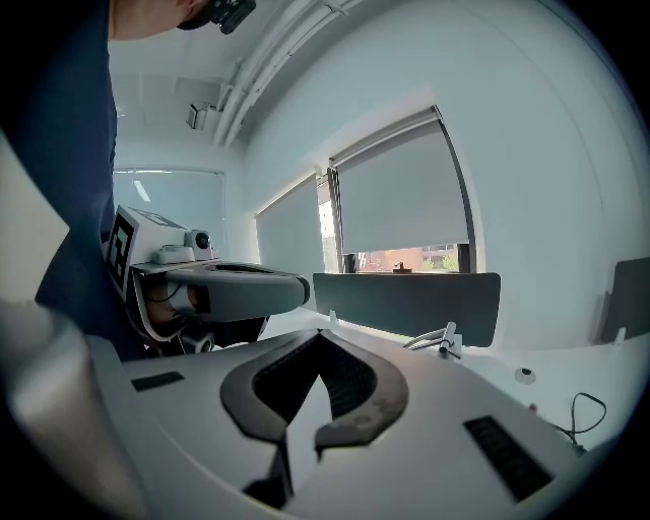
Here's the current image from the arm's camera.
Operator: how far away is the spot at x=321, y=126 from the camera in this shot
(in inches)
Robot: 31.1
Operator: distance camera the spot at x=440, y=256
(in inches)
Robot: 27.7
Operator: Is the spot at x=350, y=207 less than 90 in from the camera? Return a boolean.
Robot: true
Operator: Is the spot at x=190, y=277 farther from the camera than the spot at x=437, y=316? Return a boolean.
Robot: false
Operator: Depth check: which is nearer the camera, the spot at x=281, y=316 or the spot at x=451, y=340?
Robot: spot at x=451, y=340
